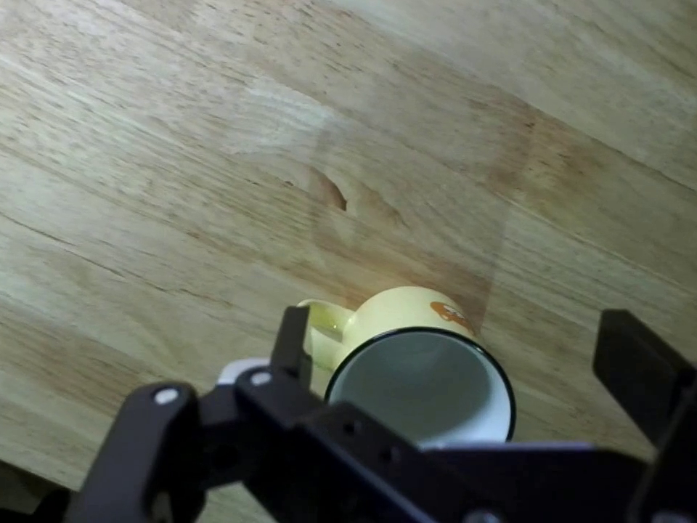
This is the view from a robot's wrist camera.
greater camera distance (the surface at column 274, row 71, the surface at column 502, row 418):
the surface at column 274, row 71
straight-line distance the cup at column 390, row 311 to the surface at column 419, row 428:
88mm
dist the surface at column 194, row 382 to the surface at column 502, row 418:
205mm
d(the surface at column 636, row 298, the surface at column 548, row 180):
95mm
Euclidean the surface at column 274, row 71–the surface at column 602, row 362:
235mm
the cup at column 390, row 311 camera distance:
281mm
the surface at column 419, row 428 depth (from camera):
322mm
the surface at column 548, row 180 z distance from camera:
313mm
